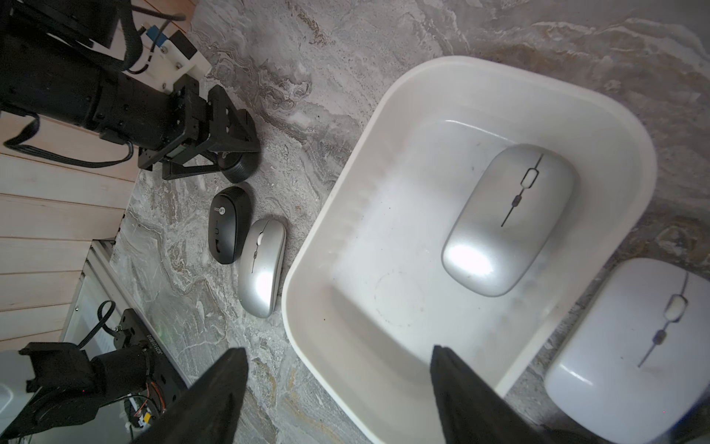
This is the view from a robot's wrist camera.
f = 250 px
<question>Name the object, the white rounded plastic storage box seen at column 373, row 302 or the black mouse seen at column 230, row 208, that is closer to the gripper's fingertips.
A: the white rounded plastic storage box
B: the black mouse</question>
<answer>A</answer>
<question>In what sideways direction, relative to this photo, does the silver mouse seen at column 516, row 204 have to be moved to line up with the gripper?
A: left
B: right</question>
<answer>A</answer>
<question>Pick down or up: on screen, which way is the white rounded plastic storage box seen at column 373, row 302 from the silver mouse seen at column 516, row 204?
A: down
B: up</question>
<answer>A</answer>
<question>compared to the silver mouse seen at column 516, row 204, is the black mouse seen at column 230, row 208 farther from or closer to the camera?
A: farther
B: closer</question>
<answer>A</answer>
